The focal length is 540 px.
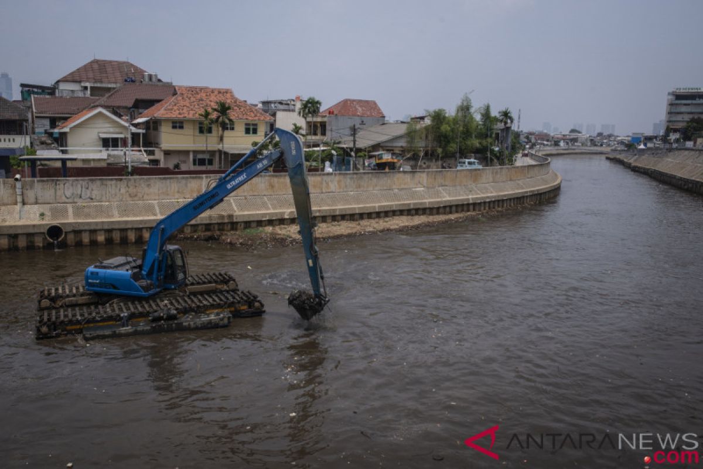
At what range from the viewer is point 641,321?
17297mm

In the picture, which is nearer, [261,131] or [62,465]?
[62,465]

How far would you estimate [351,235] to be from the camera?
28.8 meters

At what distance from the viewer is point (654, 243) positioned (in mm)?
29656

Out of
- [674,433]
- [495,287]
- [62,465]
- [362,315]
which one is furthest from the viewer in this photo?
[495,287]

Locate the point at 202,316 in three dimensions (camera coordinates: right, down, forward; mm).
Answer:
(-4223, 2340, 15273)

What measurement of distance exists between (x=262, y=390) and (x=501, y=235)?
22172 millimetres

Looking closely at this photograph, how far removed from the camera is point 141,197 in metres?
26.9

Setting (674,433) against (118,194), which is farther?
(118,194)

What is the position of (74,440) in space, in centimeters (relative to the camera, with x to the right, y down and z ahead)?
(-513, 382, 995)

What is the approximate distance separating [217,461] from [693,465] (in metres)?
8.75

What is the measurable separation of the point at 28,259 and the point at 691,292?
2660cm

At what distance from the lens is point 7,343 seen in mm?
13938

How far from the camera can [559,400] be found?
1202 cm

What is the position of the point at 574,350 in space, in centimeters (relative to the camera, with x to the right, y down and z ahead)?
(617, 319, 1482)

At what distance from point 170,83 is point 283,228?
1597 inches

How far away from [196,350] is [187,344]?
1.59ft

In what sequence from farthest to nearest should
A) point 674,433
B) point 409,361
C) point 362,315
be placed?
point 362,315, point 409,361, point 674,433

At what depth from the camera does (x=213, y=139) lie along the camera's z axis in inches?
1678

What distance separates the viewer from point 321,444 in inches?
399

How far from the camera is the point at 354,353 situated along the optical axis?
14.2 metres

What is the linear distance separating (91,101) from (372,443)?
52.3 metres

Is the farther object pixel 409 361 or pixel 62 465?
pixel 409 361
